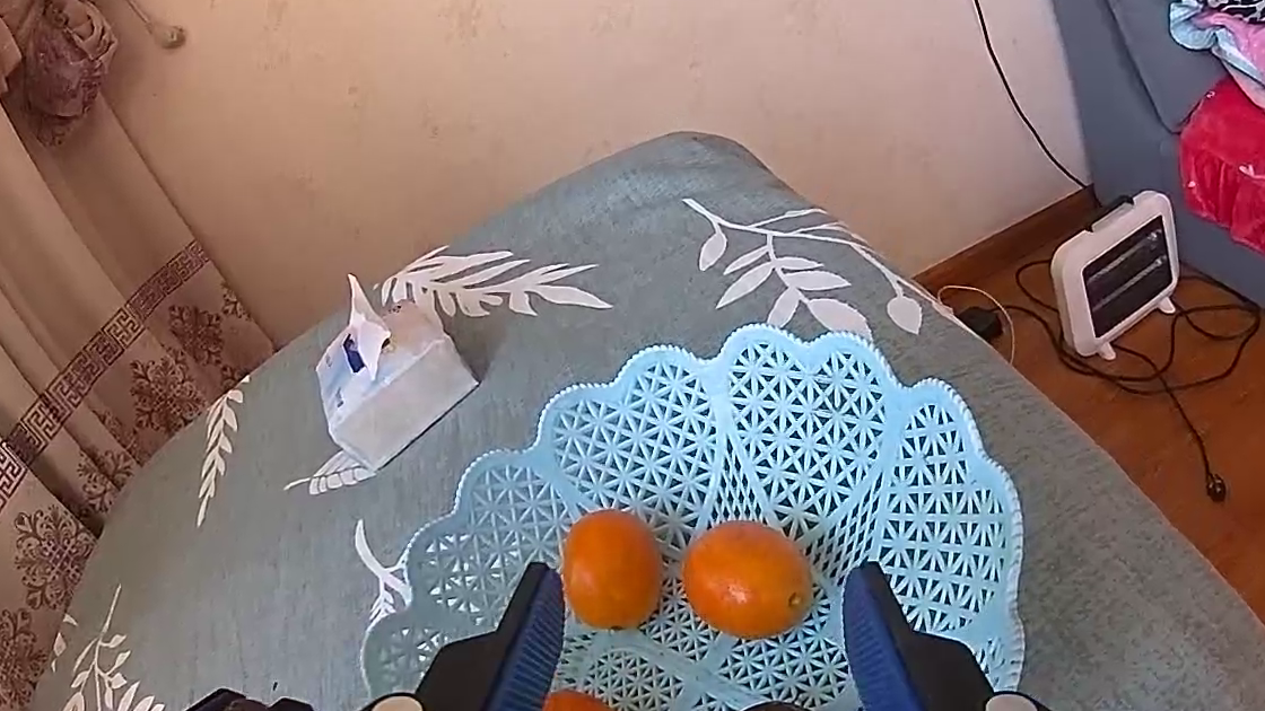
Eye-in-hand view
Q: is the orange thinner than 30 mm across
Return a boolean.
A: False
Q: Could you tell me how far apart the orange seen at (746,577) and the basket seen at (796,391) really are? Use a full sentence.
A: The direct distance between the orange and the basket works out to 69 mm.
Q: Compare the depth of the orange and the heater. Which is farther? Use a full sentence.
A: For the orange versus the heater, the deeper object is the heater.
